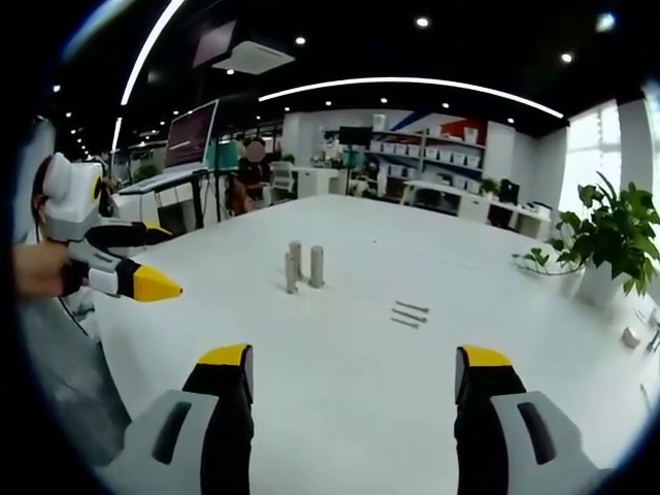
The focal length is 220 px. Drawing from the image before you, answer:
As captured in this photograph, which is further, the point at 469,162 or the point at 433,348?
the point at 469,162

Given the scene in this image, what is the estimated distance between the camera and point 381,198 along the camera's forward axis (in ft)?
15.562

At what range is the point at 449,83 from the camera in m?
2.687

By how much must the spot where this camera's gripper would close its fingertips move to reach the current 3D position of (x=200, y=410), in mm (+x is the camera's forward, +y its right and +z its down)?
(-62, -70, 12)

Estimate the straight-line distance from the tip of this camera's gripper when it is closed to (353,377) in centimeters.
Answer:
9.9

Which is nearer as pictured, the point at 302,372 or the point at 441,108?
the point at 302,372

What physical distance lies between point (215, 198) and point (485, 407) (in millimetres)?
2300

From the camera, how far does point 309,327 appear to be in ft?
0.865

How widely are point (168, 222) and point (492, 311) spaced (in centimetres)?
253.1

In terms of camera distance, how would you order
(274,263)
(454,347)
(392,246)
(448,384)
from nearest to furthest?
(448,384) < (454,347) < (274,263) < (392,246)

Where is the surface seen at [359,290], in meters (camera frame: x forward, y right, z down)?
(0.352, 0.025, 0.063)

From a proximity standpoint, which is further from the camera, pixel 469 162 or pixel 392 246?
pixel 469 162

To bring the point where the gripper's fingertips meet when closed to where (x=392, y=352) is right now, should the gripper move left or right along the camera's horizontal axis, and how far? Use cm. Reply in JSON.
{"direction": "right", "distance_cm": 5.2}

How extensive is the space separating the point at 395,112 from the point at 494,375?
20.232 feet

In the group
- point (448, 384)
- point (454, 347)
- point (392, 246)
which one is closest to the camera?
point (448, 384)

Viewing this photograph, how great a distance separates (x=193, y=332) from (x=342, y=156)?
4.609 m

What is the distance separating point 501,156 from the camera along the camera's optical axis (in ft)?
12.902

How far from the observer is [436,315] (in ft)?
0.981

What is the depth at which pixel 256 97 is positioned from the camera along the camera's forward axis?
147.0cm

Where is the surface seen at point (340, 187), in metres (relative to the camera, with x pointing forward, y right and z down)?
(4.176, -0.063, -1.269)

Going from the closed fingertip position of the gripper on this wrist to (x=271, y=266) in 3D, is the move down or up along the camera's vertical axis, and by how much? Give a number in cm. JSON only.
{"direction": "up", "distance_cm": 3.3}

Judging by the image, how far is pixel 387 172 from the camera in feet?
17.209

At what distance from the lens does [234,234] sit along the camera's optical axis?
0.543m

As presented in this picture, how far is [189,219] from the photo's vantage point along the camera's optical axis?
1794 mm

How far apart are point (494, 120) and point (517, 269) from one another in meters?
5.776

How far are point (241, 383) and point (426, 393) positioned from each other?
17.7 centimetres

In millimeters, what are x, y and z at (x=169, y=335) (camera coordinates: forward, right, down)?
(200, -226, 109)
